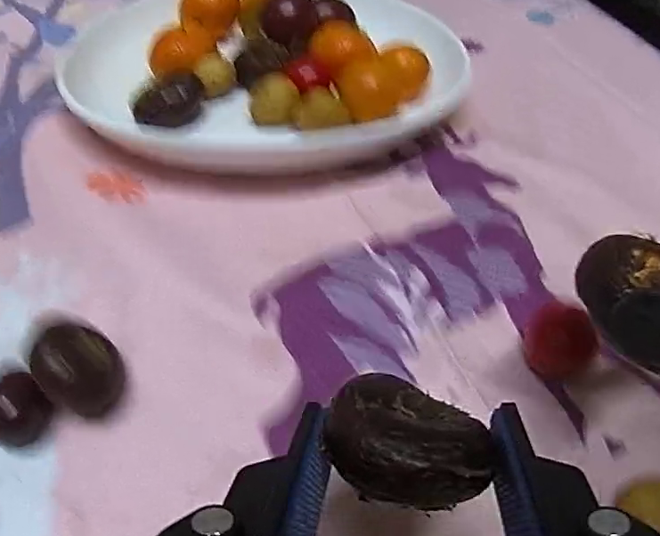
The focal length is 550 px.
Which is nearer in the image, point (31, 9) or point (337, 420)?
point (337, 420)

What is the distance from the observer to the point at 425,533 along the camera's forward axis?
0.159 m

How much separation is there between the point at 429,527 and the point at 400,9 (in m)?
0.354

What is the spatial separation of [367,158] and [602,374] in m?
0.162

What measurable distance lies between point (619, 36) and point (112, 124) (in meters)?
0.466

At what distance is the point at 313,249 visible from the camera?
238 millimetres

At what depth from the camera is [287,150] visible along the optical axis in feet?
0.781

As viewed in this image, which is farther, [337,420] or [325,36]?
[325,36]

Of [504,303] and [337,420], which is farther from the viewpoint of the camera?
[504,303]

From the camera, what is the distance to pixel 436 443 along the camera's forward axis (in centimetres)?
10.0

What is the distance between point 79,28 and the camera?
0.383 metres

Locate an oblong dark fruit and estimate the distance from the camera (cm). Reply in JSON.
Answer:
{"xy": [407, 455], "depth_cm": 9.8}

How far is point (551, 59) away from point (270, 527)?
16.78 inches

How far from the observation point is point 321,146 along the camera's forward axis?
24.1 centimetres

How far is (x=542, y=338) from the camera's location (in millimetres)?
194

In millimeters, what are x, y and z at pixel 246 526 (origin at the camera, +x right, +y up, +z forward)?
(-15, -42, 82)

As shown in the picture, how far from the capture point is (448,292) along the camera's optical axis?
22.6cm

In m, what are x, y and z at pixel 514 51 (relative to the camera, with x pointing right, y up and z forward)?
(0.145, 0.179, 0.404)
